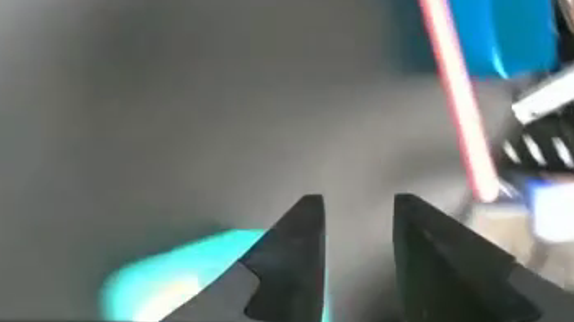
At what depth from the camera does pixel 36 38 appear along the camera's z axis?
0.295 meters

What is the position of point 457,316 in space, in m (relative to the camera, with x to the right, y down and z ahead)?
(0.023, 0.021, 0.072)

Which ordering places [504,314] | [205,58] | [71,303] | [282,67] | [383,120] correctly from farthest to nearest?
1. [383,120]
2. [282,67]
3. [205,58]
4. [71,303]
5. [504,314]

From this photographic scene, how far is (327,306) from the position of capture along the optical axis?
45.3cm

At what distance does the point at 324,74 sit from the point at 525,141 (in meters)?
0.486

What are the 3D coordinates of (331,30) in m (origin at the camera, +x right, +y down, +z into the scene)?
(0.037, -0.109, 0.435)

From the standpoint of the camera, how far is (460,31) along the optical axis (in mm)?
494

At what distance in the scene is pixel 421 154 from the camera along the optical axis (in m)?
0.520

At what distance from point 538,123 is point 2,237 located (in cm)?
69.0

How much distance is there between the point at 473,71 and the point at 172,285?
33.7 centimetres

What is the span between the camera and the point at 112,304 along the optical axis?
332 mm

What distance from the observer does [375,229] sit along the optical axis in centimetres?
48.5

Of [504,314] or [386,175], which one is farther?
[386,175]

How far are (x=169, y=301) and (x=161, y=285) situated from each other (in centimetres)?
1.6

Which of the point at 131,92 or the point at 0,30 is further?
the point at 131,92

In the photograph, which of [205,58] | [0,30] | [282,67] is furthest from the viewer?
[282,67]

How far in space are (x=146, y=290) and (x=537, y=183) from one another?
2.590 feet

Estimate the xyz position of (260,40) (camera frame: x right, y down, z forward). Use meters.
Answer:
(-0.019, -0.090, 0.391)

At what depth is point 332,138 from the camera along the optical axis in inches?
17.49

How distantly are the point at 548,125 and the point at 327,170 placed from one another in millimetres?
449

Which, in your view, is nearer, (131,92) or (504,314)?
(504,314)

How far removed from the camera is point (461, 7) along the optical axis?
1.593ft

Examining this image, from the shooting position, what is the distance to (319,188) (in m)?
0.439
